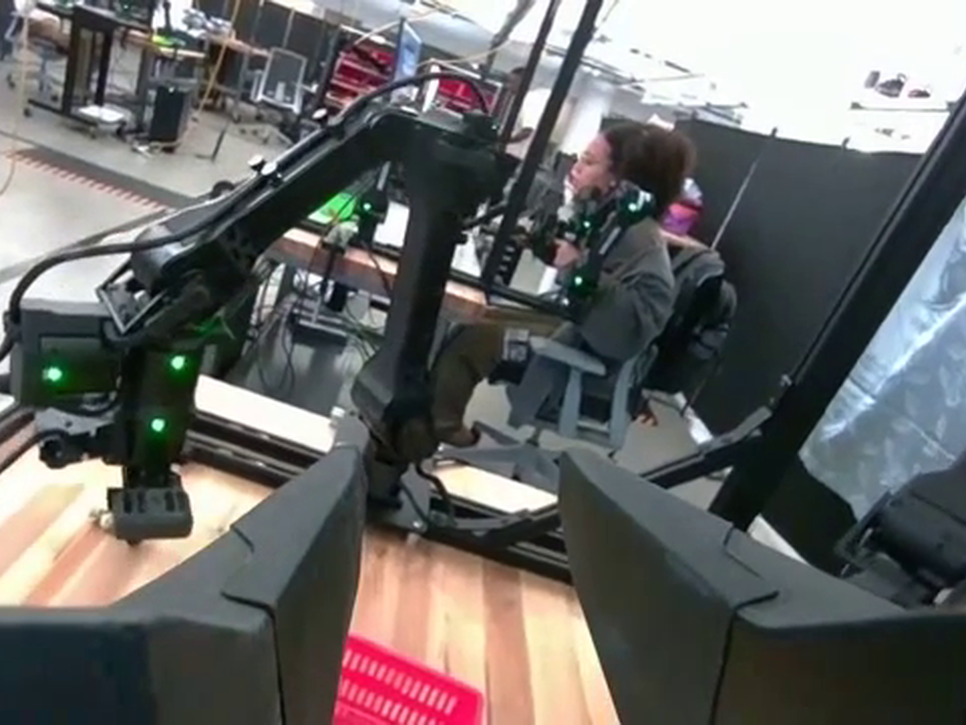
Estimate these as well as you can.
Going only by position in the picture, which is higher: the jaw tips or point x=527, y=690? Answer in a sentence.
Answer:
The jaw tips are higher in the picture.
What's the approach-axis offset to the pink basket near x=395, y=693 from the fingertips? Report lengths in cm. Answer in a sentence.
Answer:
Depth-wise, along the approach, the pink basket near x=395, y=693 lies in front of the fingers by 27.7 cm.
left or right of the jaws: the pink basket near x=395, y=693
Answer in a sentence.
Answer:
With the gripper as reference, the pink basket near x=395, y=693 sits to the left.
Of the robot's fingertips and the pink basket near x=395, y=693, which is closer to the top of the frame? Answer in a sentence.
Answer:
The robot's fingertips are closer to the top edge than the pink basket near x=395, y=693.
